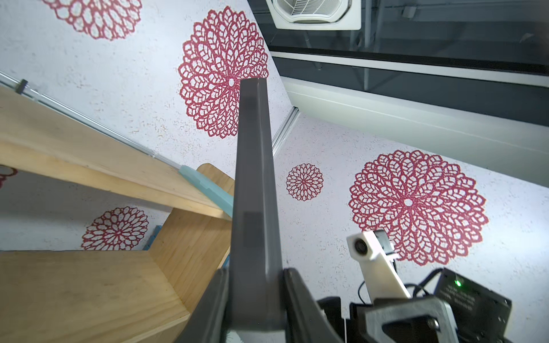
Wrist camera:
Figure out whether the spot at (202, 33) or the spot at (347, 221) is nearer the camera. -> the spot at (202, 33)
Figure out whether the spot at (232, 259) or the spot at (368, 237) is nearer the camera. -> the spot at (232, 259)
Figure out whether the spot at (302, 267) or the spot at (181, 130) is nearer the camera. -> the spot at (181, 130)
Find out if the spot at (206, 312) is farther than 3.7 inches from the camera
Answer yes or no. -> no
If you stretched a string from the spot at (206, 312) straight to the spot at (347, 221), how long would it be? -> approx. 31.5 inches
